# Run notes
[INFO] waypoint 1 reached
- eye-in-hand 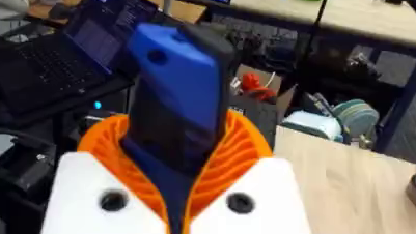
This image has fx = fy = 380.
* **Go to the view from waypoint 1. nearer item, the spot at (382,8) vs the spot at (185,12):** the spot at (185,12)
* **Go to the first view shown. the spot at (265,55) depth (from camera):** 2.76 meters
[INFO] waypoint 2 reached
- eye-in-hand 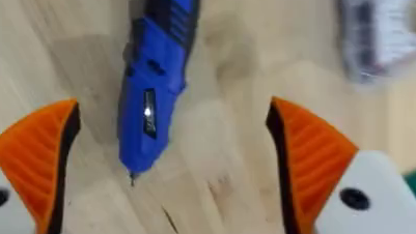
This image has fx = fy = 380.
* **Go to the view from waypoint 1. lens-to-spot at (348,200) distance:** 0.74 meters
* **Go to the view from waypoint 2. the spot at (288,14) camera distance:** 0.36 meters
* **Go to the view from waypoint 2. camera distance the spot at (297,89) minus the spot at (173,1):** 0.15 meters
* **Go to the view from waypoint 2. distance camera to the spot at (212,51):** 0.36 meters
